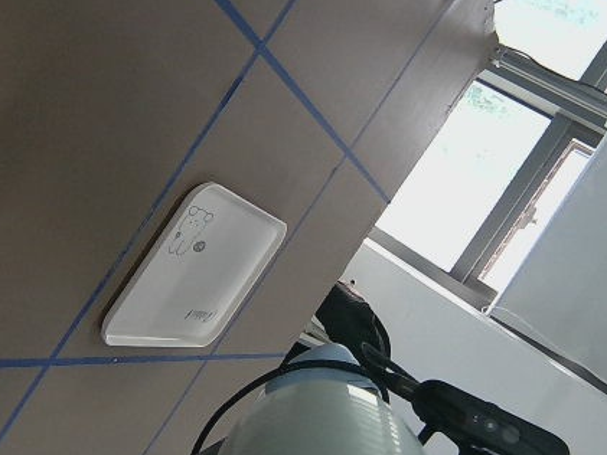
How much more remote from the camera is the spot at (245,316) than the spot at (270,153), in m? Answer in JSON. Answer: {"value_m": 0.266}
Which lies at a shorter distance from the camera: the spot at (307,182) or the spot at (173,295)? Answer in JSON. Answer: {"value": "spot at (173,295)"}
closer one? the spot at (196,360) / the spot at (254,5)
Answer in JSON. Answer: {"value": "spot at (254,5)"}
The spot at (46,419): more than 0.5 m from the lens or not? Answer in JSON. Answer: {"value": true}
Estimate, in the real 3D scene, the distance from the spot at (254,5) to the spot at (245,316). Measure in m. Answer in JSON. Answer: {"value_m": 0.597}
